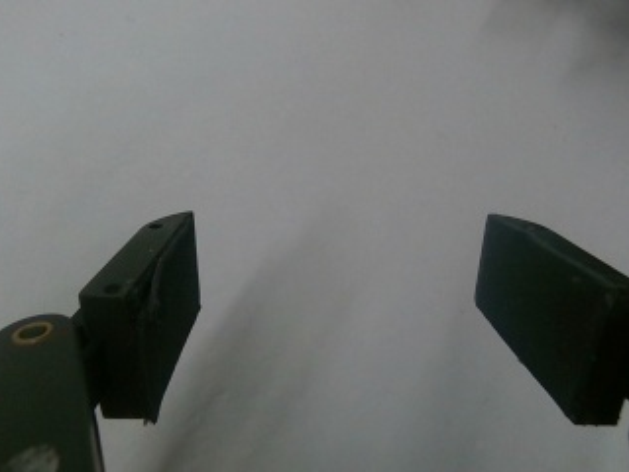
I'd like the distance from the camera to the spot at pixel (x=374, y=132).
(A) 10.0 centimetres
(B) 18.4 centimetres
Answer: B
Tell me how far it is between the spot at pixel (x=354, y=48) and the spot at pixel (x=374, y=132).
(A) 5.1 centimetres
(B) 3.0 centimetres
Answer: A
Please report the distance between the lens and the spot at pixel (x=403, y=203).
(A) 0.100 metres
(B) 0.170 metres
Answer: B
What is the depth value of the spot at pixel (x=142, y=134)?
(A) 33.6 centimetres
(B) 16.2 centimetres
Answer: B
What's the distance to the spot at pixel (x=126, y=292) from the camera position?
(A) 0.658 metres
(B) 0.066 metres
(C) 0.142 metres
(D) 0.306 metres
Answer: B
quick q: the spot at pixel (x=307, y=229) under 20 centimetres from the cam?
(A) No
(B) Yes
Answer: B
